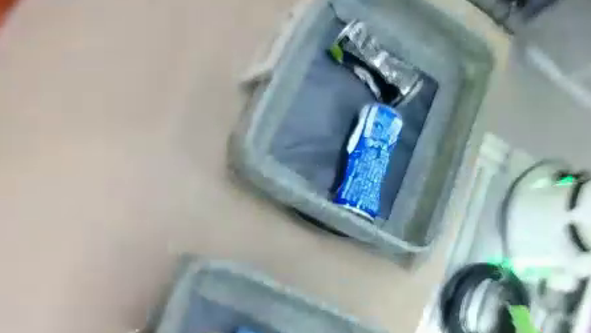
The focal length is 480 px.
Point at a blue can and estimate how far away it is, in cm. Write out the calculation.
Pixel: (374, 135)
Opposite edges: (348, 154), (388, 165)
Size in pixels = √((388 − 348)² + (165 − 154)²) = 41 px
Physical size ≈ 4.5 cm
Depth = focal length × physical size / size in pixels = 480 × 4.5 / 41 = 52.7 cm
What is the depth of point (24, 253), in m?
0.406
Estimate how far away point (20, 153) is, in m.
0.416
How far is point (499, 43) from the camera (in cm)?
67.6
